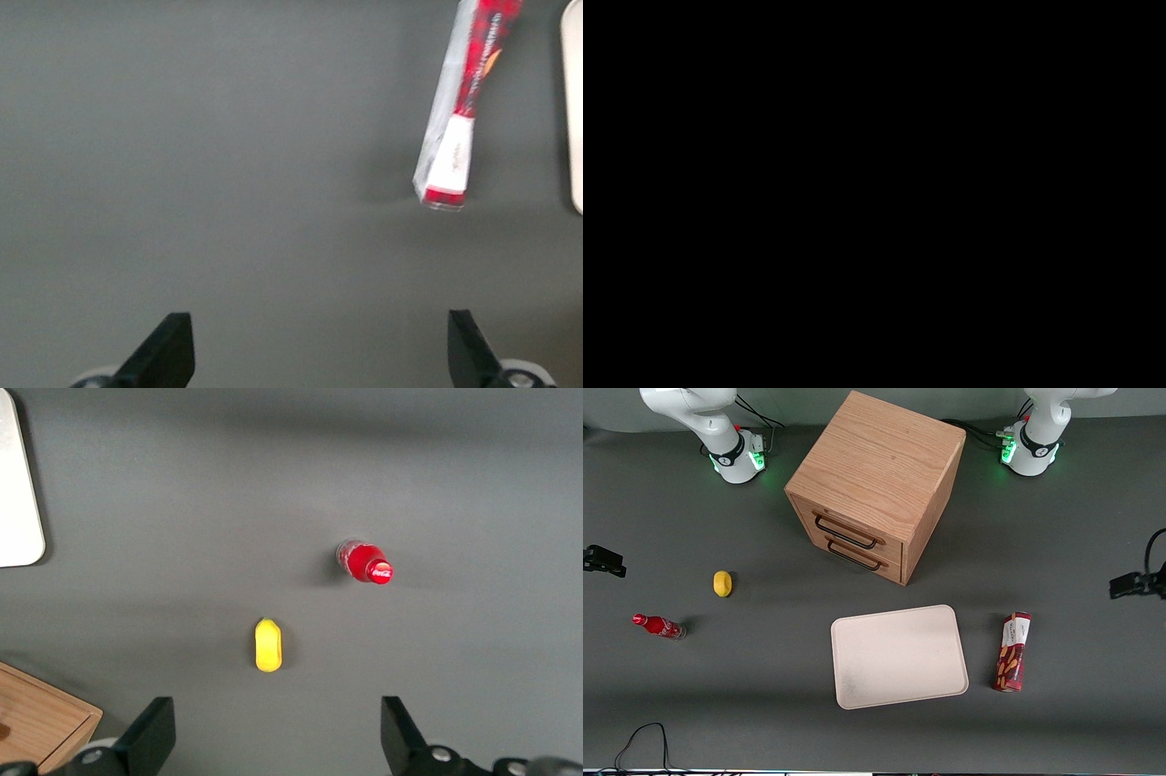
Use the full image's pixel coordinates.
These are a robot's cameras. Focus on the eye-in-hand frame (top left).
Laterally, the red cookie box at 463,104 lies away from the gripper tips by 4.7 inches to the right.
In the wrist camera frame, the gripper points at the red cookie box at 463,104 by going up.
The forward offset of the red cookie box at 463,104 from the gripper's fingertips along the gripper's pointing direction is 10.5 inches.
